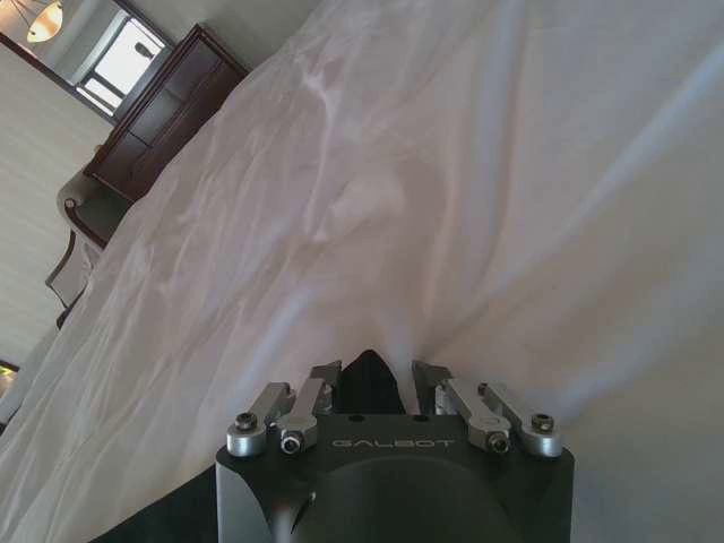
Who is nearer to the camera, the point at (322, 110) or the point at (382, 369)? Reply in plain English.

The point at (322, 110) and the point at (382, 369) differ in depth, and the closer of them is the point at (382, 369).

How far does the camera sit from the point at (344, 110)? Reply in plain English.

The point at (344, 110) appears at a camera distance of 17.6 inches.

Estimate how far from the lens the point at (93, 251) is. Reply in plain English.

From where the picture was taken, the point at (93, 251) is about 111.0 inches away.

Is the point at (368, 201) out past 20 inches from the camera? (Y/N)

N

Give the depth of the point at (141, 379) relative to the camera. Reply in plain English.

In this image, the depth of the point at (141, 379) is roughly 17.1 inches.

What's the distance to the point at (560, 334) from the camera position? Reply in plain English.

The point at (560, 334) is at a depth of 6.3 inches.

